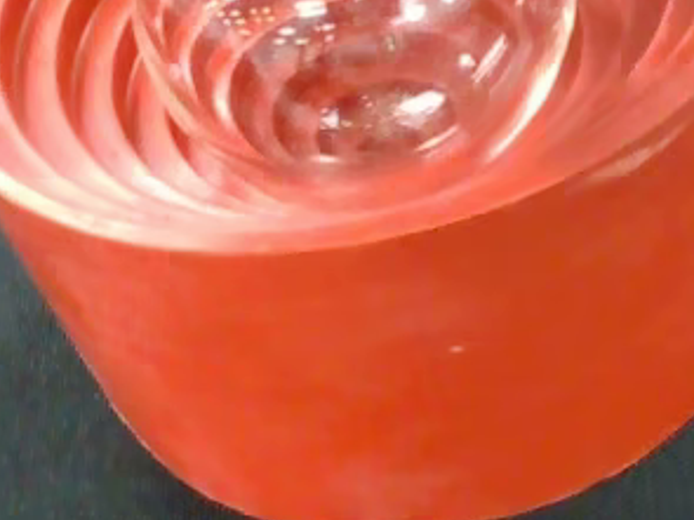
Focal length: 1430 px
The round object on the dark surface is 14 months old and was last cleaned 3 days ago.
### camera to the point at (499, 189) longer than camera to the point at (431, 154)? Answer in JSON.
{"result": false}

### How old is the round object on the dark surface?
It is 14 months old.

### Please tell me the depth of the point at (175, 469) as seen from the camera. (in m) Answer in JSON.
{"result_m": 0.171}

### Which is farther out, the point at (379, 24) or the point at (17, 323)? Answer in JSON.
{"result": "point at (17, 323)"}

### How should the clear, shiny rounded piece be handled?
Gently, in case it's breakable

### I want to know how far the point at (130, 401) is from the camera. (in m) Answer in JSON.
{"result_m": 0.164}

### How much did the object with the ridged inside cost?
I can't tell its price from a photo.

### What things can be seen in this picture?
A red-orange round object with a ridged inside, a clear shiny rounded piece within it, and a dark surface.

